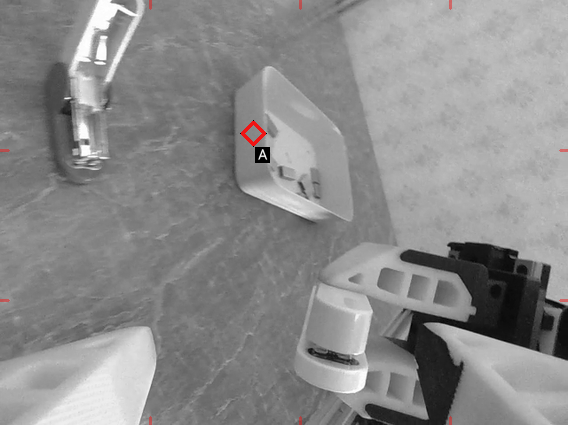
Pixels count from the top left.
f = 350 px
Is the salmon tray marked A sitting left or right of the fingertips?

left

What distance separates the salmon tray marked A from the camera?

32.1 cm

